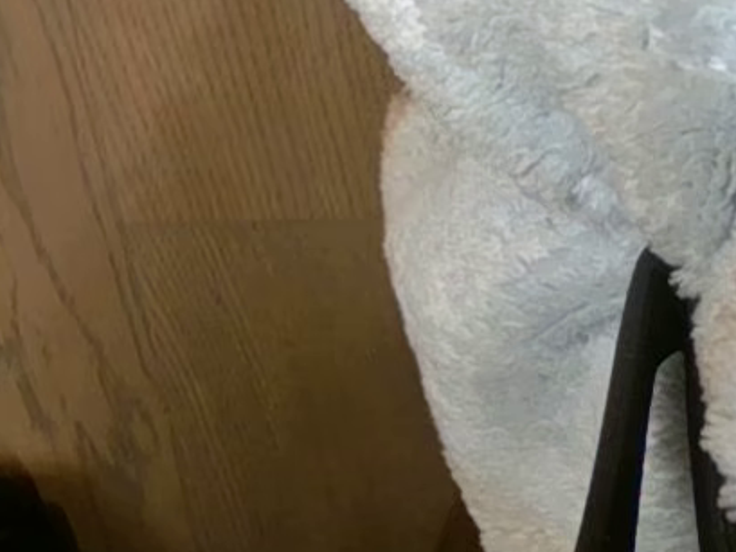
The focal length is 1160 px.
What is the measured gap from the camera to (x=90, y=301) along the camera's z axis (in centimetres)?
53.4

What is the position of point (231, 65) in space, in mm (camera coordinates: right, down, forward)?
(-50, -82, 476)

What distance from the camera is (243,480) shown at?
1.811 ft

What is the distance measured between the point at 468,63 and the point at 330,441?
16.56 inches

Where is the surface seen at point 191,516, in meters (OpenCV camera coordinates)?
(-0.078, 0.112, 0.567)

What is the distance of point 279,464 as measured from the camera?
54.4 cm

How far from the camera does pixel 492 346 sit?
14.7 centimetres

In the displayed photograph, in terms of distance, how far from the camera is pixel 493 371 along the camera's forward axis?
149 millimetres

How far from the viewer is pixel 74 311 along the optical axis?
0.54 meters

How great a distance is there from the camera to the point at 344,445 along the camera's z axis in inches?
20.93

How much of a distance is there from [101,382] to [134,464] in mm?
43

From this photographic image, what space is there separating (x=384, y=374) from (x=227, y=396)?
72 millimetres

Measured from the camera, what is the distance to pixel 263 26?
18.34 inches

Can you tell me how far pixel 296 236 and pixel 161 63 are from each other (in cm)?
8.4

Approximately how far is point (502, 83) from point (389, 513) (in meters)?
0.44

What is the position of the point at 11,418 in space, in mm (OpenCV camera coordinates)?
(-154, 64, 568)

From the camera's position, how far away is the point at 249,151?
1.602ft

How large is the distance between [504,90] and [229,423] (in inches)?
17.05
